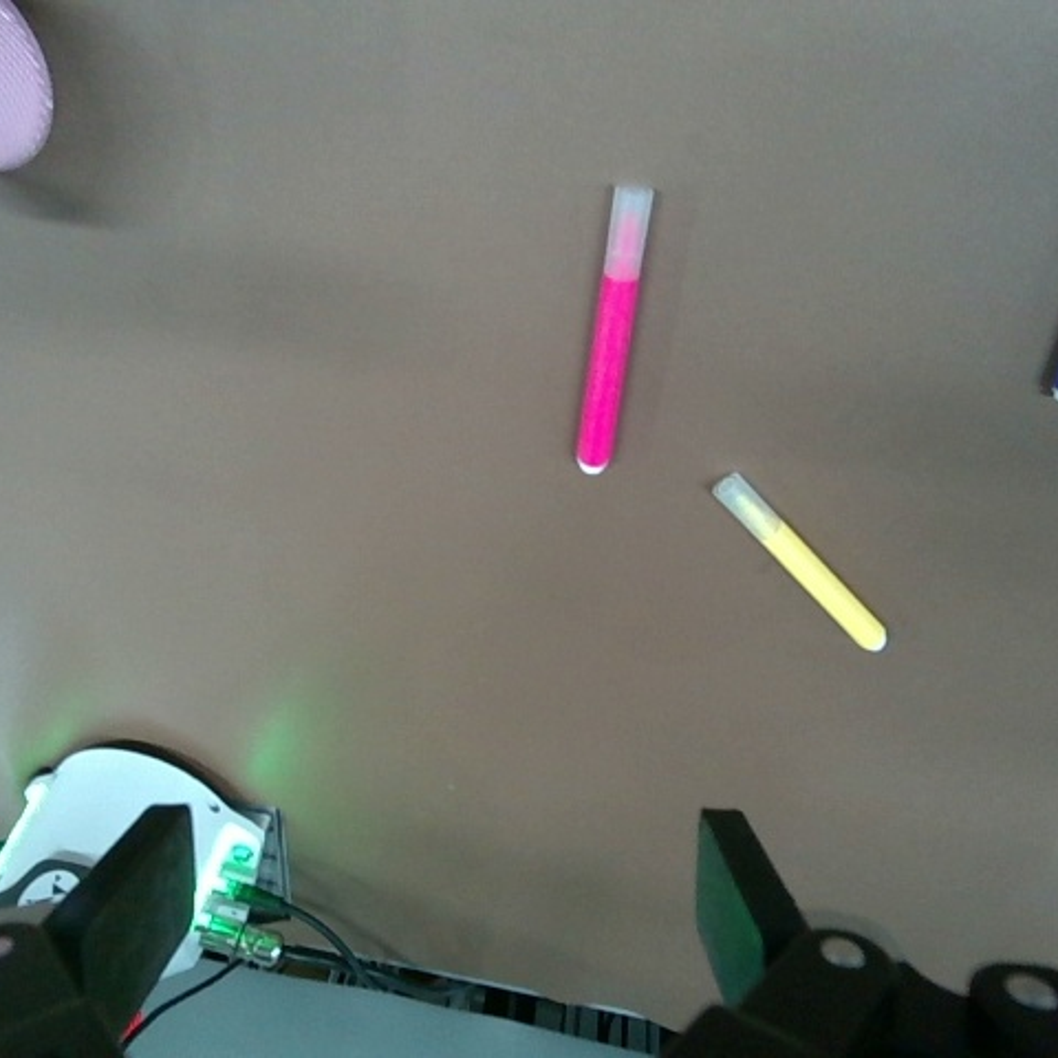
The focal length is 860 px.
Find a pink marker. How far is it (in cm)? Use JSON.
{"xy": [629, 230], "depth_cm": 34.9}
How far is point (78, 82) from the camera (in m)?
0.355
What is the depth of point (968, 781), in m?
0.511
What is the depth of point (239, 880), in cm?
61.9
